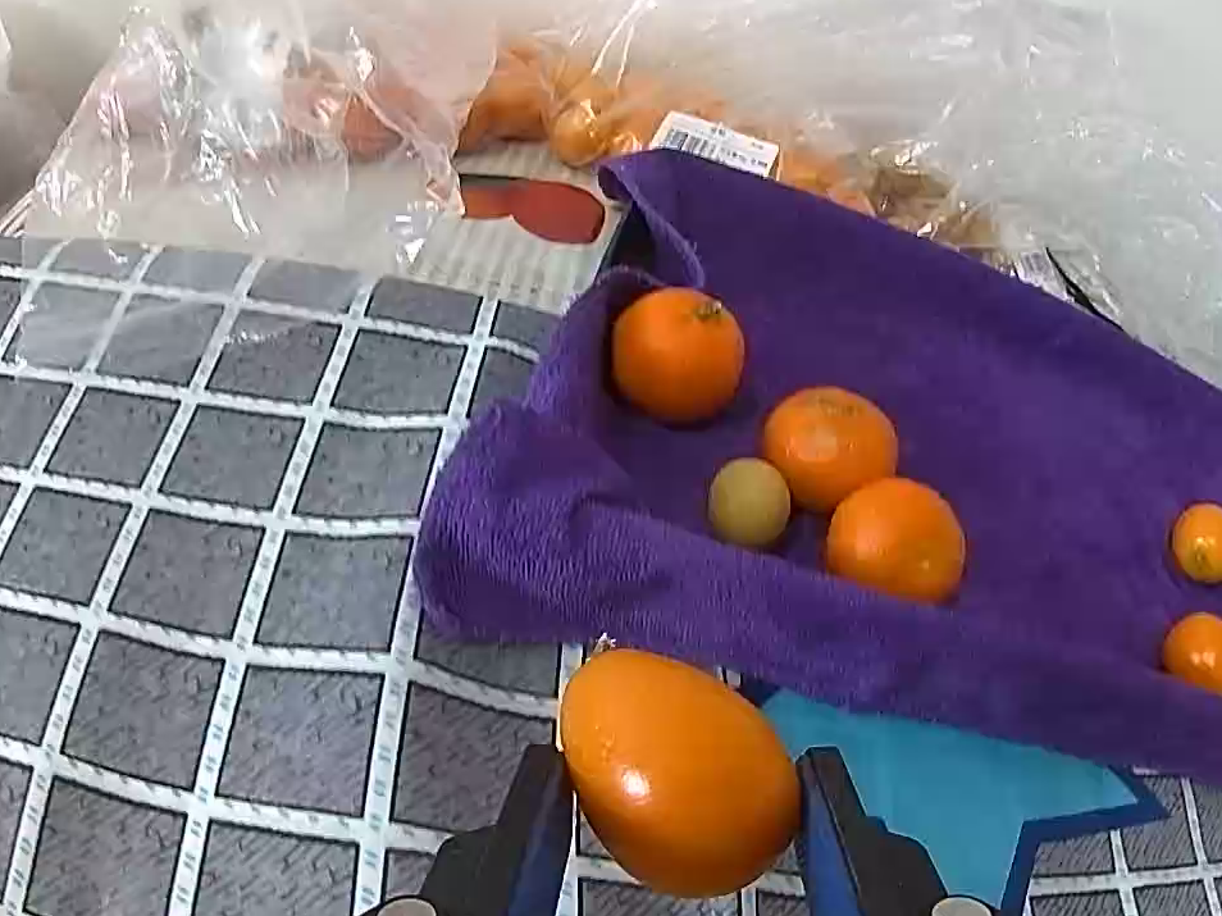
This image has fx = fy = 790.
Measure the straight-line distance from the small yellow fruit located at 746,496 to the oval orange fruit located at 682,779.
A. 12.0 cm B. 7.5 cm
A.
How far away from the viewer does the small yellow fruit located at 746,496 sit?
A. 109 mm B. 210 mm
B.
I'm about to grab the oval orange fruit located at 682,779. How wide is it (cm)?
2.9 cm
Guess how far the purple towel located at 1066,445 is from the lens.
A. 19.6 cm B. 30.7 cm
B.
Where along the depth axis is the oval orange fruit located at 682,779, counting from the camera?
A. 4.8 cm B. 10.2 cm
B.
